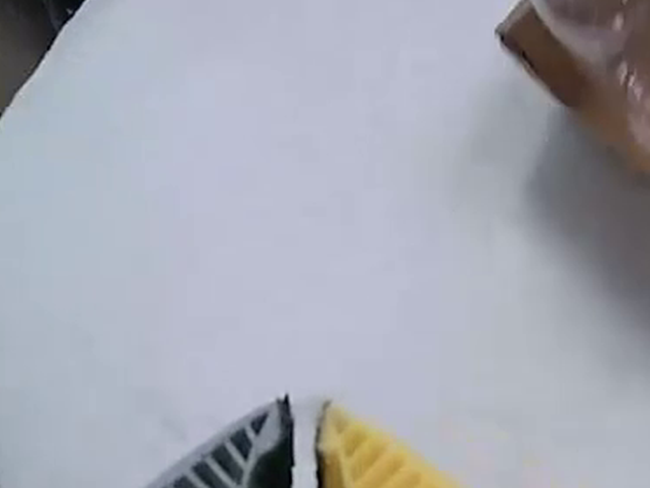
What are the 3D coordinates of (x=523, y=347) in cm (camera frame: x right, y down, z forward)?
(6.9, 3.6, 27.1)

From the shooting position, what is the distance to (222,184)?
1.234 ft

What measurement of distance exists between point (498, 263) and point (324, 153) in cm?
9.9

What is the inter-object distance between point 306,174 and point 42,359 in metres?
0.19

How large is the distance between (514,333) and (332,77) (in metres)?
0.14

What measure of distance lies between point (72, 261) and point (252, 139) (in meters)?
0.13

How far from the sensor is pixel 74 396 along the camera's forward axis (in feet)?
1.31

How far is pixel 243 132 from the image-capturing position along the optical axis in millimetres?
377

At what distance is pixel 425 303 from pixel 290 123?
11.3cm

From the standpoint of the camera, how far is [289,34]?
376mm

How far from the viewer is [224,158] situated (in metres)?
0.38

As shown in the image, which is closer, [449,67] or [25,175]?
[449,67]

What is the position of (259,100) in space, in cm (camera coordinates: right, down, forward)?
(-3.0, -6.7, 37.7)

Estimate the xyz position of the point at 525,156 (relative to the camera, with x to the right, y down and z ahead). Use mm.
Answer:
(73, -32, 289)

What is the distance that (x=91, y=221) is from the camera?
16.85 inches

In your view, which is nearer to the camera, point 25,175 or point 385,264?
point 385,264

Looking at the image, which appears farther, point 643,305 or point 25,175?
point 25,175

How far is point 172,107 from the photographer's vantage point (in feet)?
1.36

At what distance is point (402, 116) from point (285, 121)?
0.06 metres

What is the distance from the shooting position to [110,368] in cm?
39.0

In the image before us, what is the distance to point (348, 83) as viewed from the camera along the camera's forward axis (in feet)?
1.14
